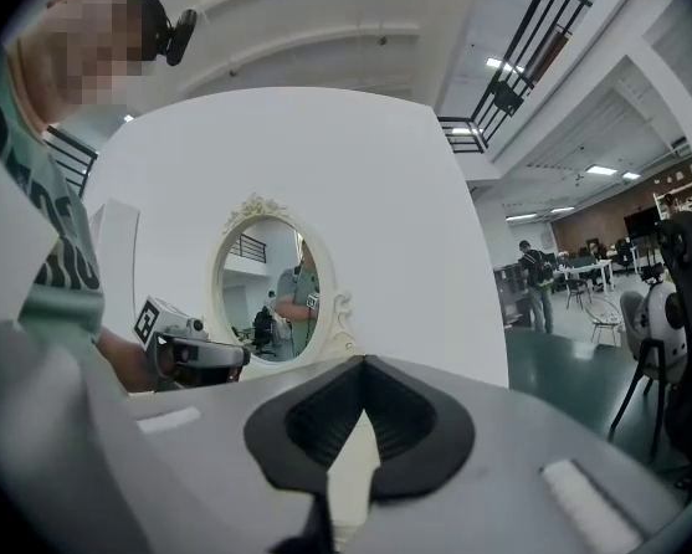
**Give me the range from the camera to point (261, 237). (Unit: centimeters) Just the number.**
73.0

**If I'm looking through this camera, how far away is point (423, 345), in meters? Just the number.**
0.619

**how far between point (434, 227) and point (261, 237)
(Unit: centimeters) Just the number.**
68.6

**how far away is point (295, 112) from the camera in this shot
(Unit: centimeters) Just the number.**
73.8

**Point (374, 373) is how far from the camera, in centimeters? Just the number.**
9.8

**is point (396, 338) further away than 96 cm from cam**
no

